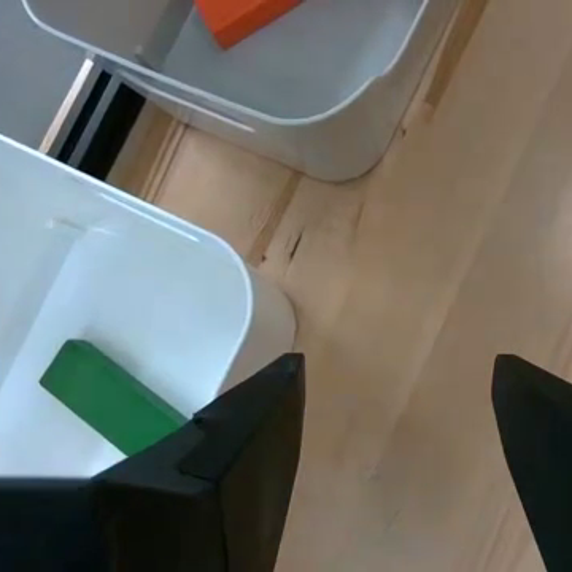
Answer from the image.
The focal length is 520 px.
### One statement says the white tray @ (x=135, y=286) is right of the image centre; another says it is left. Which should be rejected, the first or the second?
[A] the second
[B] the first
B

### Does dragging the green block @ (x=110, y=404) rightward take it away from the middle of the image?
[A] no
[B] yes
A

